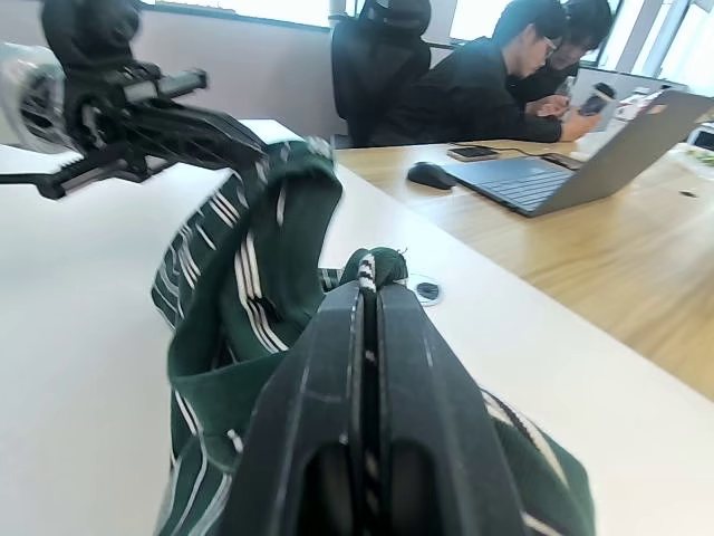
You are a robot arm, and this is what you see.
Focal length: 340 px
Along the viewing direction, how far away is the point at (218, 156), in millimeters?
approx. 230 mm
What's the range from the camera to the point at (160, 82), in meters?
approx. 0.240 m
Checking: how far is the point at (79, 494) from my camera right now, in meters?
approx. 0.190 m
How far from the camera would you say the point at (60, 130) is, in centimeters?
approx. 24.2 cm
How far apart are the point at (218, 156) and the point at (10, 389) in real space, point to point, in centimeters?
approx. 22.1 cm
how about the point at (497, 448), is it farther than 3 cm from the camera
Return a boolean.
true
